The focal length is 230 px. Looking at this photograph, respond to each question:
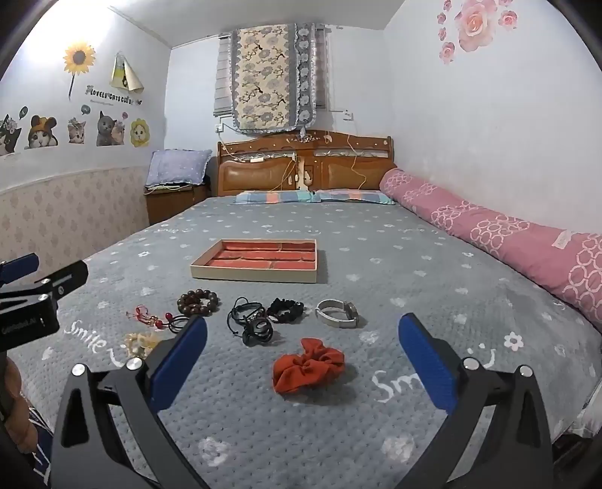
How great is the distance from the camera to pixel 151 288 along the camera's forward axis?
0.50 m

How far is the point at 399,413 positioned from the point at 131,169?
8.074 ft

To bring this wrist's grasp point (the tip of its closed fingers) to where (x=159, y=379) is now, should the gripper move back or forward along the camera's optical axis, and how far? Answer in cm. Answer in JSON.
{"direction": "back", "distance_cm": 6.8}

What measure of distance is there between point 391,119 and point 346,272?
7.255 feet

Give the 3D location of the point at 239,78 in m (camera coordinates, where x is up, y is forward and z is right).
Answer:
(1.734, 1.867, -0.641)

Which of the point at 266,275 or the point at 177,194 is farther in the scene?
the point at 177,194

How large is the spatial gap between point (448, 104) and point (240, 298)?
64.57 inches

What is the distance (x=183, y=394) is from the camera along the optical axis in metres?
0.23

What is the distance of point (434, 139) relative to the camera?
1372 mm

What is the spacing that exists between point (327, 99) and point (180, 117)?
65.19 inches

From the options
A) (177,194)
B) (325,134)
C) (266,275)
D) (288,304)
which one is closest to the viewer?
(288,304)

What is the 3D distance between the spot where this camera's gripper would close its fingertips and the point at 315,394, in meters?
0.20

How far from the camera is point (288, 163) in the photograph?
213.5 cm

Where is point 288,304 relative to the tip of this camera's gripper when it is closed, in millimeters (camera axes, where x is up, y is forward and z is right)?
(-78, 322, -27)

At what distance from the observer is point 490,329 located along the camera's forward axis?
0.31 meters

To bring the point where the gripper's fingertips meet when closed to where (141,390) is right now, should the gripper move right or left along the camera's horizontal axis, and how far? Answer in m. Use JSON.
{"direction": "left", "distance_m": 0.053}

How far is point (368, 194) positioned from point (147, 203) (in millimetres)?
2138

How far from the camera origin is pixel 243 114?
78.63 inches

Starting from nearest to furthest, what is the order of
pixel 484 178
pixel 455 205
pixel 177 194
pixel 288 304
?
pixel 288 304, pixel 484 178, pixel 455 205, pixel 177 194

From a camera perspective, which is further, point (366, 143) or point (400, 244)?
point (366, 143)

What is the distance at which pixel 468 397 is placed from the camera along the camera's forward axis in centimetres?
4.6

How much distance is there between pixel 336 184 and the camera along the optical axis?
6.998ft

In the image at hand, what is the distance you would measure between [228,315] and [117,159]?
6.654 feet

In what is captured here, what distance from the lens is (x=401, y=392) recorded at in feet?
0.78

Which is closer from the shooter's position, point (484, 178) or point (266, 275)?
point (266, 275)

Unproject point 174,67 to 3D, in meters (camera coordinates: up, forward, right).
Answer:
(2.174, 1.850, -1.550)

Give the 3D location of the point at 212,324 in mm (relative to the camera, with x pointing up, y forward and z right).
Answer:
(-146, 399, -169)
